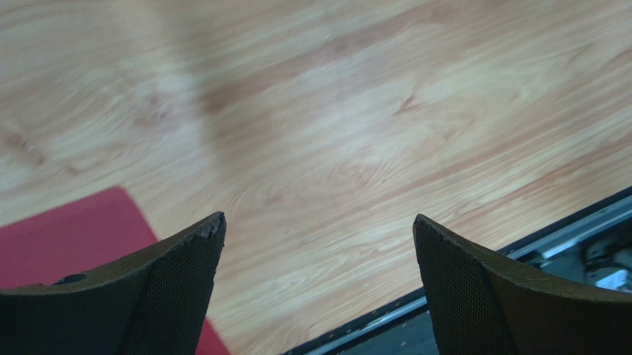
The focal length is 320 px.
the spot at (451, 157) range from camera (mm)	301
less depth (the spot at (389, 99) vs the spot at (138, 120))	spot at (138, 120)
the spot at (325, 91) camera distance (mm)	251
